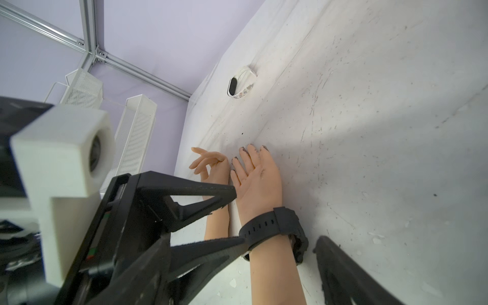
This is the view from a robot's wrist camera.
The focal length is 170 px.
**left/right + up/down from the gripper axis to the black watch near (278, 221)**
Go 4.0 centimeters right and 6.2 centimeters down.

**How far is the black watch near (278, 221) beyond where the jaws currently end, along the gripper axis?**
7.3 centimeters.

